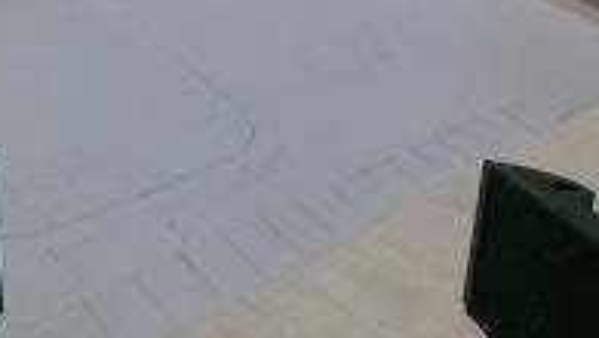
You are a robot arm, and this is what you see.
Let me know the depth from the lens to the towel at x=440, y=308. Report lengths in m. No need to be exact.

0.21 m

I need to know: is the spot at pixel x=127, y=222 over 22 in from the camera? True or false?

False

